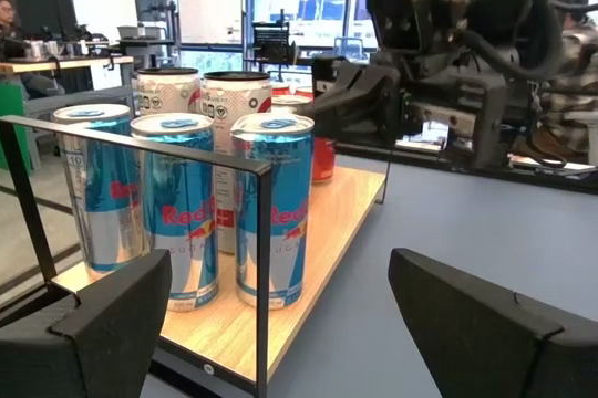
To reach the red can at (x=323, y=156), the hand has to go right.
The white can at (x=235, y=90) is located 7.4 inches from the end effector's fingertips.
Depth-wise, along the approach, the red can at (x=323, y=156) lies in front of the fingers by 14.2 inches.
